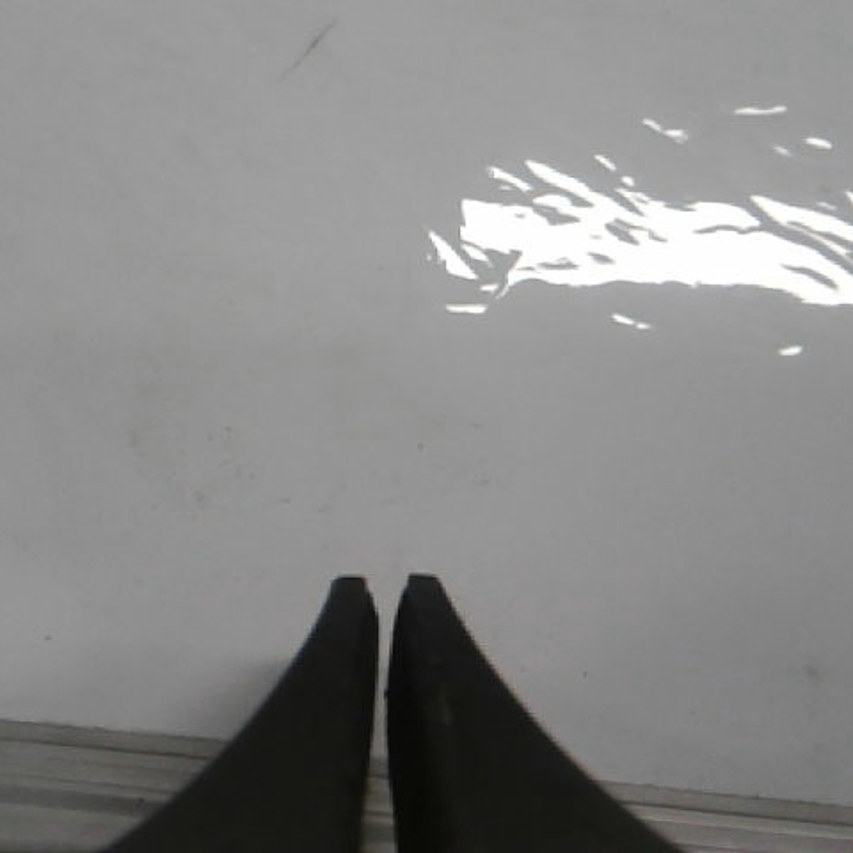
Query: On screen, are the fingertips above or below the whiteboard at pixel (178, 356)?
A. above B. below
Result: B.
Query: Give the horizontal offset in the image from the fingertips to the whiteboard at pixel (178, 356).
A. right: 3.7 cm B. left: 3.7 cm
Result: B.
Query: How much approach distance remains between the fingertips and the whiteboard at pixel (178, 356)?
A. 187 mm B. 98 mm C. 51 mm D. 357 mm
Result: C.
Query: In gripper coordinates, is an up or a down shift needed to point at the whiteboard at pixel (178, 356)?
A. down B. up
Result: B.
